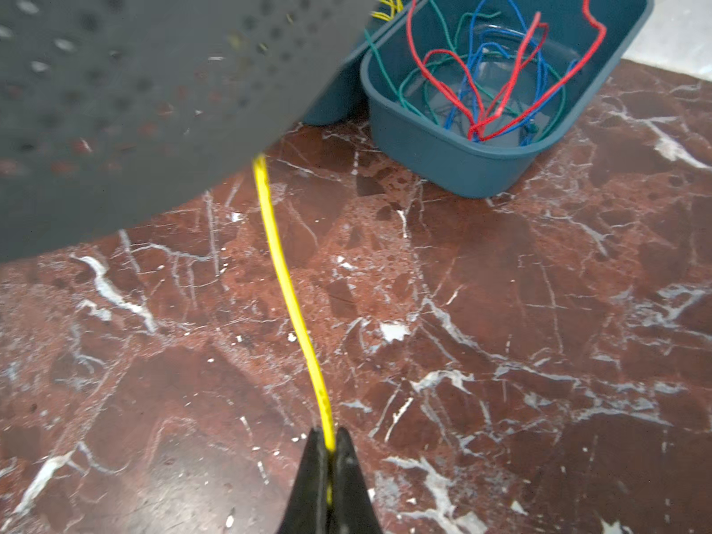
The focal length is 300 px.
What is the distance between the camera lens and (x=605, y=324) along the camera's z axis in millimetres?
235

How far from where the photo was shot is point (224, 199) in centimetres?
28.4

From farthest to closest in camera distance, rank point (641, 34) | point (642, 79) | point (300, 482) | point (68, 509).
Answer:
point (641, 34), point (642, 79), point (68, 509), point (300, 482)

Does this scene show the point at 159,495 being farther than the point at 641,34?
No

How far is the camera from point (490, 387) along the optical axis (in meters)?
0.22

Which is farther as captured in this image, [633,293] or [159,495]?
[633,293]

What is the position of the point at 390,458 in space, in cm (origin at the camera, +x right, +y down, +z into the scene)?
(2.1, 11.6, 19.8)

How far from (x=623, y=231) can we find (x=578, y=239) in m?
0.04

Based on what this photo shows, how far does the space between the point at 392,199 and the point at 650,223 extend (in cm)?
20.4

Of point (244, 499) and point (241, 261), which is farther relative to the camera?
point (241, 261)

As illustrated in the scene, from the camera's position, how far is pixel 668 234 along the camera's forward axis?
264 millimetres

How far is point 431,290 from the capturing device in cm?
24.5

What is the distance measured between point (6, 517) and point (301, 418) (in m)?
0.21

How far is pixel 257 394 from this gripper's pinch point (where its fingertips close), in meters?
0.14

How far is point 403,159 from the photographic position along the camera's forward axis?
278 mm

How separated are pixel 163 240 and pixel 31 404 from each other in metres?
0.15

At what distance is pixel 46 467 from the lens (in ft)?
0.63

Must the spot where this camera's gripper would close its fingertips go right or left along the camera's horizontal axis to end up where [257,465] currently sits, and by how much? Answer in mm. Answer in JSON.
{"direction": "left", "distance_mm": 56}

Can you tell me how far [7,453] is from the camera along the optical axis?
0.636 ft

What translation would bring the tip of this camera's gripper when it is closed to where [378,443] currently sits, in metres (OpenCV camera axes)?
(0.025, 0.059, 0.108)

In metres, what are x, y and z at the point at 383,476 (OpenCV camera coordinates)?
(0.016, 0.126, 0.194)

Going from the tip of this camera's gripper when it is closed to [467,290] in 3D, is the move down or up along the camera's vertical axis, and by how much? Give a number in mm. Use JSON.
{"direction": "up", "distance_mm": 33}

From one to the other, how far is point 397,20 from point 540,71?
14.8 centimetres

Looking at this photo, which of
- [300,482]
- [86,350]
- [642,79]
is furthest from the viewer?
[642,79]

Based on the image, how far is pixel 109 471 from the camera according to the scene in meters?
0.19

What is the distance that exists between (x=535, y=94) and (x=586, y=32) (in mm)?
72

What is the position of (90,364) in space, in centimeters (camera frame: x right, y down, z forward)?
(-21.5, 7.3, 22.0)
